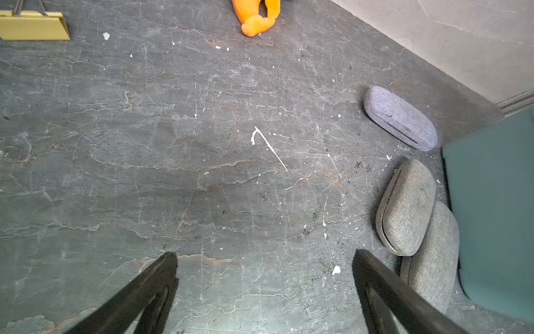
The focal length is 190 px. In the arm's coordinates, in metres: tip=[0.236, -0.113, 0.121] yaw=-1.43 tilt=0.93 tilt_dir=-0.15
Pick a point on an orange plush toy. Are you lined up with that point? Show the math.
Orange plush toy: pixel (254, 23)
Spot straight below the gripper: (227, 255)
Offset right in the image ≈ 0.014 m
Offset up in the image ≈ 0.302 m
Image right, in the arm's axes = (cos(yaw), sin(yaw)) = (cos(-1.43), sin(-1.43)) = (0.140, -0.990)
Image up, in the arm's axes = (-sin(yaw), cos(yaw)) = (0.990, 0.140)
Move = offset right * image right + offset up * image up = 0.014 * (0.140, -0.990) + 0.302 * (0.990, 0.140) = (0.301, 0.028) m
Goal = tip + move = (0.236, -0.113) + (0.301, 0.028) = (0.537, -0.085) m
Length of the move = sqrt(0.301^2 + 0.028^2) = 0.302 m
Lined up (within 0.02 m)? 0.302 >= 0.02, so no
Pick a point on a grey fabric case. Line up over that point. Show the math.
Grey fabric case: pixel (392, 113)
Spot straight below the gripper: (227, 255)
Offset right in the image ≈ 0.253 m
Offset up in the image ≈ 0.197 m
Image right, in the arm's axes = (cos(yaw), sin(yaw)) = (cos(-1.43), sin(-1.43)) = (0.140, -0.990)
Image up, in the arm's axes = (-sin(yaw), cos(yaw)) = (0.990, 0.140)
Move = offset right * image right + offset up * image up = 0.253 * (0.140, -0.990) + 0.197 * (0.990, 0.140) = (0.230, -0.223) m
Goal = tip + move = (0.236, -0.113) + (0.230, -0.223) = (0.466, -0.336) m
Length of the move = sqrt(0.230^2 + (-0.223)^2) = 0.320 m
Lined up already (within 0.02 m)? 0.320 >= 0.02, so no
